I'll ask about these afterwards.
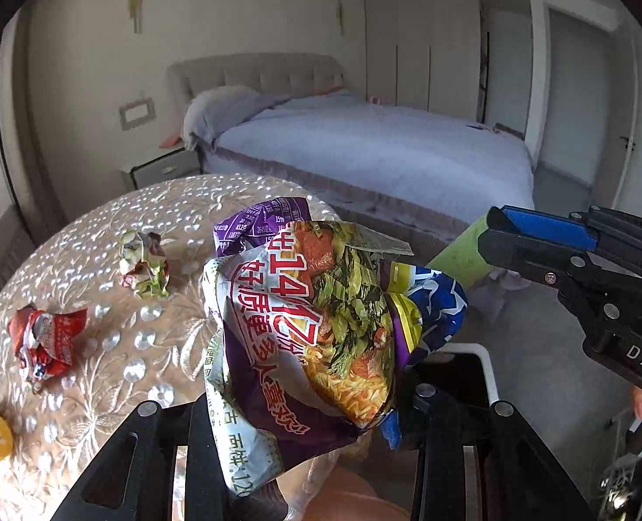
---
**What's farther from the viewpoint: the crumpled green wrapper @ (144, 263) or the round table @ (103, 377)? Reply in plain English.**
Of the two, the crumpled green wrapper @ (144, 263) and the round table @ (103, 377), the farther is the crumpled green wrapper.

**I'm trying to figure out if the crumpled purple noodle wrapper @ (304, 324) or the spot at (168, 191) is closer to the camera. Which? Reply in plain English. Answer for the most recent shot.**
Comparing the crumpled purple noodle wrapper @ (304, 324) with the spot at (168, 191), the nearer to the camera is the crumpled purple noodle wrapper @ (304, 324).

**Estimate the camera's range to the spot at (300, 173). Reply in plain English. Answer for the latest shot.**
Measured from the camera, the spot at (300, 173) is 106.5cm away.

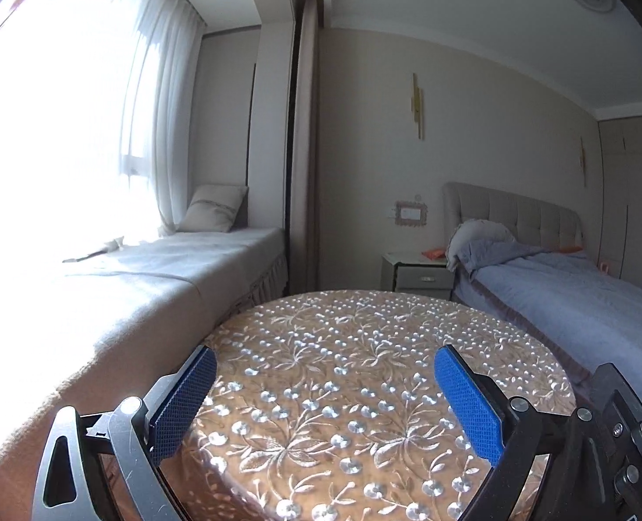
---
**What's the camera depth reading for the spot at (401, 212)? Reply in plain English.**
The depth at the spot at (401, 212) is 204.0cm.

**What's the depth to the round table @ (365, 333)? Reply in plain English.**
The distance between the lens and the round table @ (365, 333) is 55.6cm.

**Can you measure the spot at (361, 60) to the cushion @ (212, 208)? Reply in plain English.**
Taking depth into account, the spot at (361, 60) and the cushion @ (212, 208) are 168.2cm apart.

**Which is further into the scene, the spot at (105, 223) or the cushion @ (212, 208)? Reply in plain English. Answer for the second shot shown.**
Out of the spot at (105, 223) and the cushion @ (212, 208), the one further from the camera is the cushion @ (212, 208).

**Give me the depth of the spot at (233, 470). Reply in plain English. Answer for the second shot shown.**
The depth at the spot at (233, 470) is 20.9cm.

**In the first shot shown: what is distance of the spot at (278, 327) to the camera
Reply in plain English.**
From where the picture was taken, the spot at (278, 327) is about 6.3cm away.

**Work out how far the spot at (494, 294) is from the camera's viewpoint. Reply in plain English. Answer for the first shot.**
The spot at (494, 294) is at a depth of 72.4cm.

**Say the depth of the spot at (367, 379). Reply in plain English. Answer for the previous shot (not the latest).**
The distance between the camera and the spot at (367, 379) comes out to 6.4cm.

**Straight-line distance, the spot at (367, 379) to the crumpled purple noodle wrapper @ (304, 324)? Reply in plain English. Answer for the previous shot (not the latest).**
Going straight from the spot at (367, 379) to the crumpled purple noodle wrapper @ (304, 324) covers 2.2cm.

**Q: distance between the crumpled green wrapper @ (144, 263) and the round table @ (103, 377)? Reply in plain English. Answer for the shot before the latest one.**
The distance of the crumpled green wrapper @ (144, 263) from the round table @ (103, 377) is about 11.8cm.

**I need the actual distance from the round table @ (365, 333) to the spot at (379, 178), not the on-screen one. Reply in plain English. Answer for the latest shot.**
A straight line from the round table @ (365, 333) to the spot at (379, 178) would be 167.1cm long.

